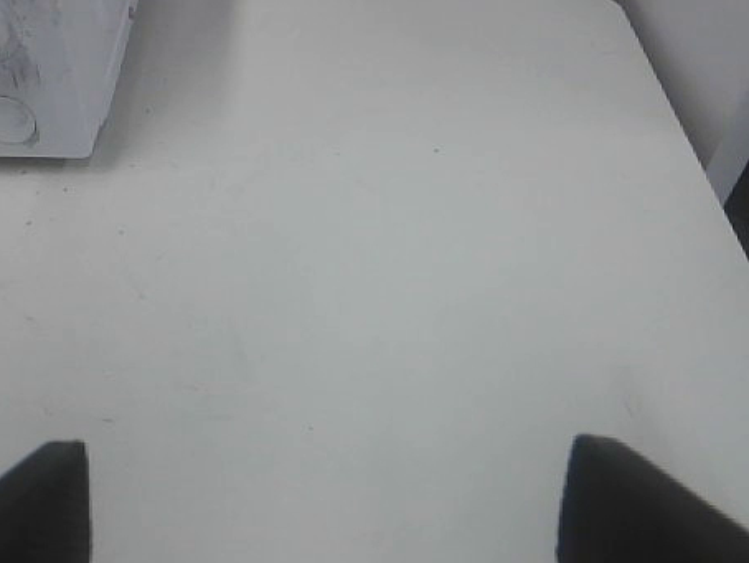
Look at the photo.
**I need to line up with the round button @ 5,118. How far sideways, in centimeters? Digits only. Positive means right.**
-18.1

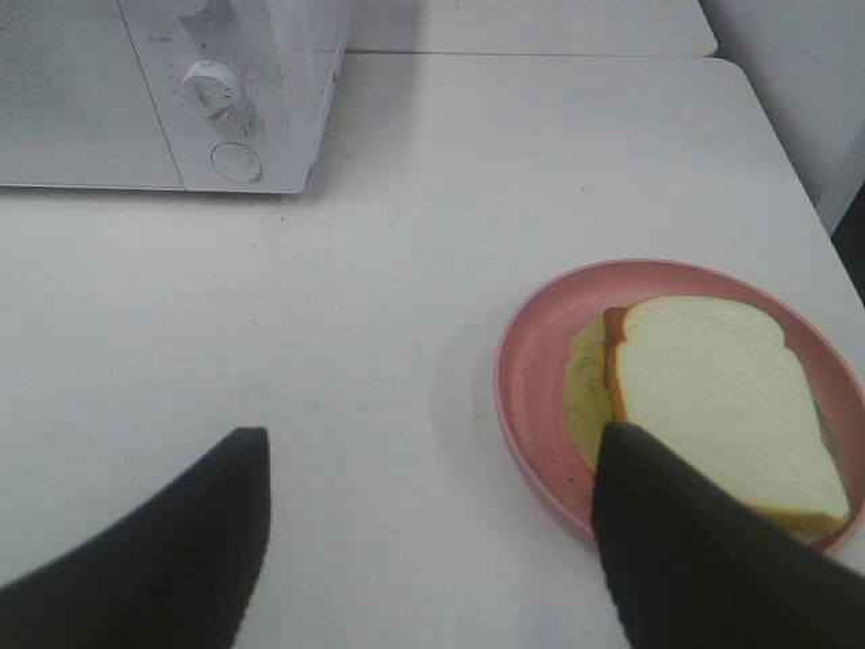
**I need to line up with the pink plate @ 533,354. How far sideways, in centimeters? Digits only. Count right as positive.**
6.9

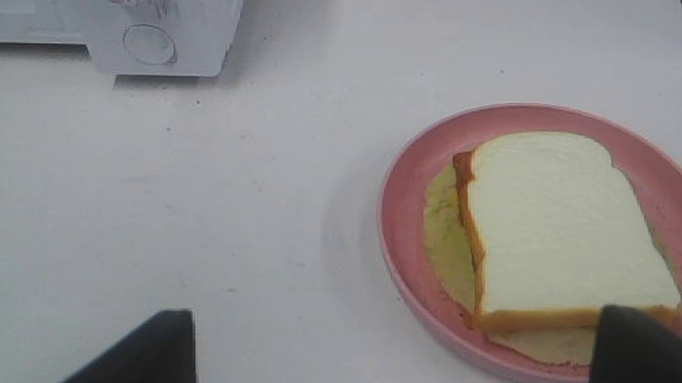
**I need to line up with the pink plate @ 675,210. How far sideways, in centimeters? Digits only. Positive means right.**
19.1

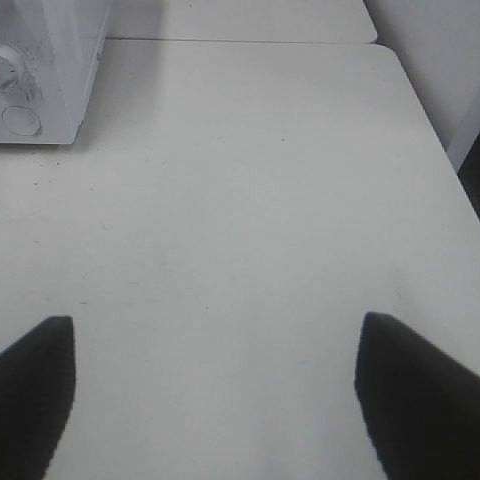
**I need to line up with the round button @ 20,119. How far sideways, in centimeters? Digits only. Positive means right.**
-18.2

